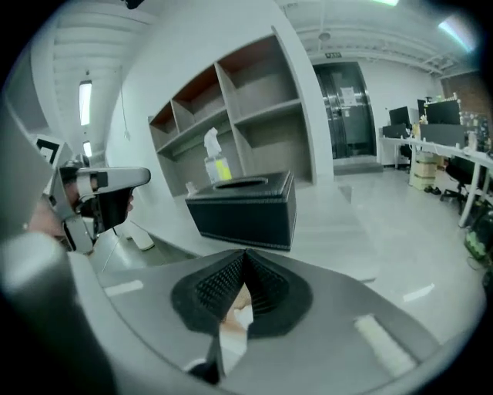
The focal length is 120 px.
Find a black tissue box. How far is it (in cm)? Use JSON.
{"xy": [247, 210], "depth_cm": 16.5}
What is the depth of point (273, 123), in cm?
43.7
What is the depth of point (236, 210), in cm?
17.4
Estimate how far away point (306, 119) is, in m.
0.30
